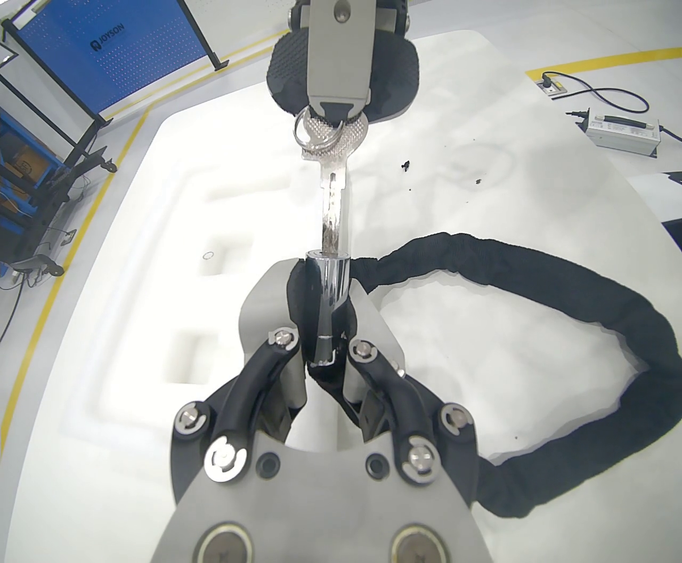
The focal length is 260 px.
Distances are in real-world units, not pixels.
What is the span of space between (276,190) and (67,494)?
0.327m

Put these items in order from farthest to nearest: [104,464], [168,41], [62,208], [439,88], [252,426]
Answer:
[168,41] → [62,208] → [439,88] → [104,464] → [252,426]

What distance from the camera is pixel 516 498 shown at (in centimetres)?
11.6

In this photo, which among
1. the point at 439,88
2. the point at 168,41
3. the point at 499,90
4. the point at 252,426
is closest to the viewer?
the point at 252,426

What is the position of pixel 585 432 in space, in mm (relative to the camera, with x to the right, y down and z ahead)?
(141, 79, 126)

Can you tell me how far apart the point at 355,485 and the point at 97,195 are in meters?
2.598

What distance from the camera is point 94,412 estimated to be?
20.4 centimetres

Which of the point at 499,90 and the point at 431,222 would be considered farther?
the point at 499,90

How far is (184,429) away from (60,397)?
29.5 cm

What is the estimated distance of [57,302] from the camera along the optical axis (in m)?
1.363

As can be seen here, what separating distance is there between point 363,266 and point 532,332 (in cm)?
12.5

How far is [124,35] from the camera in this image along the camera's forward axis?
6.591 feet

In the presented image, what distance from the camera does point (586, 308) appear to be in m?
0.157

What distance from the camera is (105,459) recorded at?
0.193 metres

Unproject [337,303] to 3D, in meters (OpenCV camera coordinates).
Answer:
(0.005, 0.007, 0.100)

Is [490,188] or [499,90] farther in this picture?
[499,90]

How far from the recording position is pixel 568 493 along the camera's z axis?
4.85 inches

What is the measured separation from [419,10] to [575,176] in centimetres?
261.8

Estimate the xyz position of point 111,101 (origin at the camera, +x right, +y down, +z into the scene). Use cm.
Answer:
(-226.8, -195.6, 248.4)

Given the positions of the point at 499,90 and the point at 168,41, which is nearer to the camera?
the point at 499,90

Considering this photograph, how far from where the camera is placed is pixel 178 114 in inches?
19.13

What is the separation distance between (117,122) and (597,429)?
3.830 meters

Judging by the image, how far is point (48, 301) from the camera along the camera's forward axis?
1.394 metres
